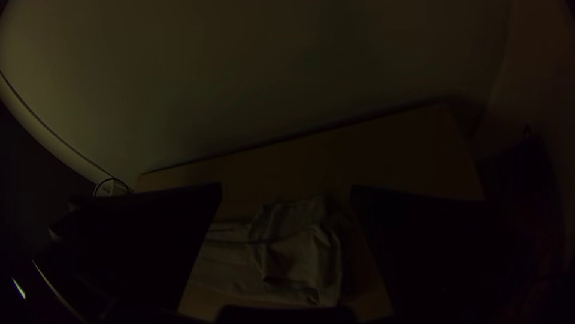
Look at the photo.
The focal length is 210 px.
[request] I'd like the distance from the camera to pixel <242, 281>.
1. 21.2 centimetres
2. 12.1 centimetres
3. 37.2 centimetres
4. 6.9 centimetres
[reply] 3. 37.2 centimetres
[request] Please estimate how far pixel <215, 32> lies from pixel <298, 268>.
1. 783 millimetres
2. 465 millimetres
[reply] 2. 465 millimetres
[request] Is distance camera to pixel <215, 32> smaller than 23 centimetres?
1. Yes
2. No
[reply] 2. No
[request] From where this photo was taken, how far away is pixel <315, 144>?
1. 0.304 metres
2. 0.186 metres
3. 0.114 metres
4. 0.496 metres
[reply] 4. 0.496 metres
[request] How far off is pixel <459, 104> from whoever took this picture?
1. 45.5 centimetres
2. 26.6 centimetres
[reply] 1. 45.5 centimetres
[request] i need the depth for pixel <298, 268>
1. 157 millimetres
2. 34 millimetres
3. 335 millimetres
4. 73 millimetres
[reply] 3. 335 millimetres
